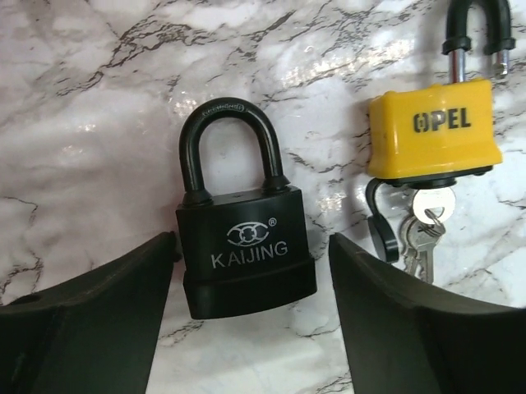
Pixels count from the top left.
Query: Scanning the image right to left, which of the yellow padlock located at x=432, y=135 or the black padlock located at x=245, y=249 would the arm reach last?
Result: The black padlock
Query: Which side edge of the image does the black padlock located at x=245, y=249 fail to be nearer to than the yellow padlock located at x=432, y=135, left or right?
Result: Right
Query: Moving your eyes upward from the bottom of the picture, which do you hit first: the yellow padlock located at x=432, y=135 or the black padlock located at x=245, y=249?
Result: The black padlock
